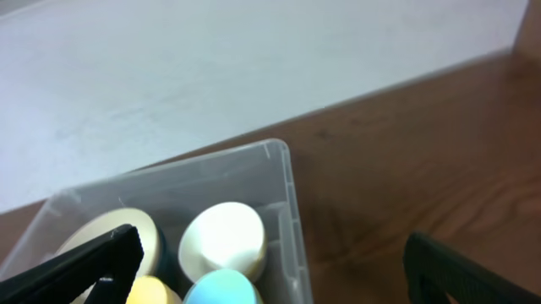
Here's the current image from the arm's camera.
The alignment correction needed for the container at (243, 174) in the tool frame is 4.1 cm left and 13.9 cm down.
